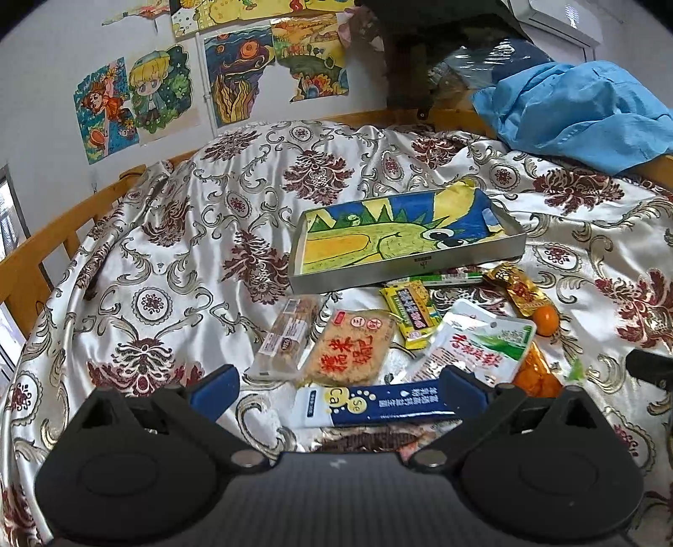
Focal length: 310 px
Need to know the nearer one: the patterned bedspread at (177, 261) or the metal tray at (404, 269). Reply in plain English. Of the patterned bedspread at (177, 261) and the metal tray at (404, 269), the lower depth value goes to the metal tray.
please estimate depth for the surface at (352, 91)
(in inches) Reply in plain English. The camera's distance to the surface at (352, 91) comes out to 41.8 in.
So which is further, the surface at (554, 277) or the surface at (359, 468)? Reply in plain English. Of the pair the surface at (554, 277) and the surface at (359, 468), the one farther out is the surface at (554, 277).
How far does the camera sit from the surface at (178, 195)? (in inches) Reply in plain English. The z-distance from the camera to the surface at (178, 195) is 26.3 in.
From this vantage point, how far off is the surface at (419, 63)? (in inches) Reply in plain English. In this image, the depth of the surface at (419, 63) is roughly 28.5 in.
